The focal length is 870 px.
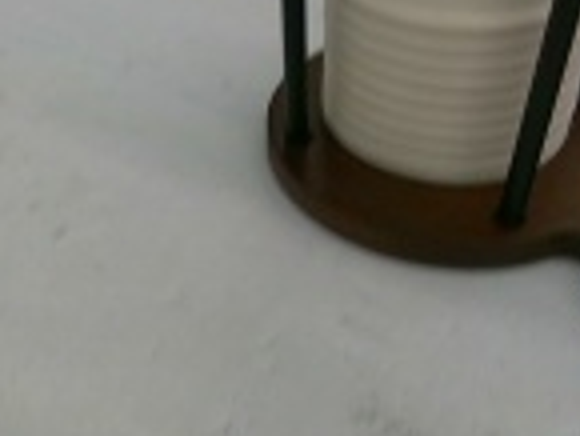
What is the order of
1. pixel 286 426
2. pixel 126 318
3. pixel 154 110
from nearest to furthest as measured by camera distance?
pixel 286 426, pixel 126 318, pixel 154 110

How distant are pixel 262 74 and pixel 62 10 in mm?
93

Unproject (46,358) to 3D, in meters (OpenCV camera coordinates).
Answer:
(-0.060, 0.034, 0.209)

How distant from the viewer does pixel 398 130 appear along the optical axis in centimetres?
23.6

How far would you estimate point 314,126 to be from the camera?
0.856 feet

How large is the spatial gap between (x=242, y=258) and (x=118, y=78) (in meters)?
0.100

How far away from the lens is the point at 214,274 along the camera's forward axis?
0.761 feet

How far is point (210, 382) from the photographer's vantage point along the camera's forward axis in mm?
206

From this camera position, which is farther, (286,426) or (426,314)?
(426,314)

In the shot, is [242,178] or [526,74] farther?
[242,178]

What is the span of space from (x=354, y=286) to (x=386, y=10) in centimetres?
7.1

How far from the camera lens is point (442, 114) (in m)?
0.229

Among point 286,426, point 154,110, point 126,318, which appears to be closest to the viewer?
point 286,426

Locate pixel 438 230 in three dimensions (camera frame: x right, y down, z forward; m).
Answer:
(0.038, 0.003, 0.231)

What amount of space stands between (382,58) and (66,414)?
117 mm

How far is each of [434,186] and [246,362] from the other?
2.87 inches

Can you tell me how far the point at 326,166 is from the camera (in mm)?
250

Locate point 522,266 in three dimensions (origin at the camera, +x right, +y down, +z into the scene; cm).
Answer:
(6.0, 1.2, 23.5)

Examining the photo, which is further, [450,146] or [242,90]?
[242,90]

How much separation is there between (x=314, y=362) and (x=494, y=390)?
42 mm

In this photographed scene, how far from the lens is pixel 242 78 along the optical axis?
0.301 metres

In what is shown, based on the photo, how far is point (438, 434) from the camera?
198 mm

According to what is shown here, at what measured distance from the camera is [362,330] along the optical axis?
0.720 ft
